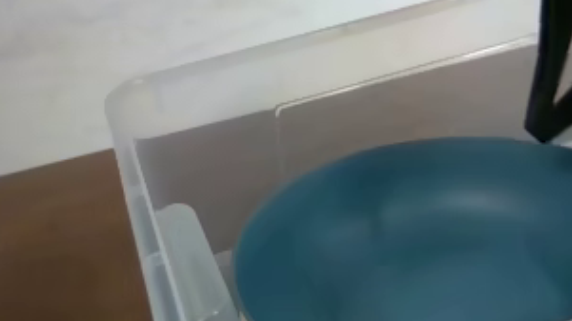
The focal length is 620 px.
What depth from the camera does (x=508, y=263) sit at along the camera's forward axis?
0.329 metres

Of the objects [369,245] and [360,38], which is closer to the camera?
[369,245]

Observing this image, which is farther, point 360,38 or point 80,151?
point 80,151

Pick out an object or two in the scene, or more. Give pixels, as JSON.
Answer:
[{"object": "large clear plastic container", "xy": [206, 297]}]

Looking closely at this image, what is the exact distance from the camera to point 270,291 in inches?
11.49

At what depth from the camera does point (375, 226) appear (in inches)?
13.74

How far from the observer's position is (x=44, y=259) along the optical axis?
17.63 inches

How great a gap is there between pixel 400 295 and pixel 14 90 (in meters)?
0.416

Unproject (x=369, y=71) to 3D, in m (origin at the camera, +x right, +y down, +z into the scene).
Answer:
(0.051, -0.055, 0.387)

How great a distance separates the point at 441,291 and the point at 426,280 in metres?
0.010

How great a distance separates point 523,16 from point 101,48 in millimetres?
359

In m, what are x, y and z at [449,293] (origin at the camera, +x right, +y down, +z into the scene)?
(0.083, 0.068, 0.318)

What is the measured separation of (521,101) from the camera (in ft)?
1.418

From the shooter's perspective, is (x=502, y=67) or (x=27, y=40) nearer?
(x=502, y=67)

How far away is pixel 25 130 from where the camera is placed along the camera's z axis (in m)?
0.578

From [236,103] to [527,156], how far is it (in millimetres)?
166

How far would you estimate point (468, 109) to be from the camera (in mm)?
420

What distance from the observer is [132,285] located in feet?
1.328
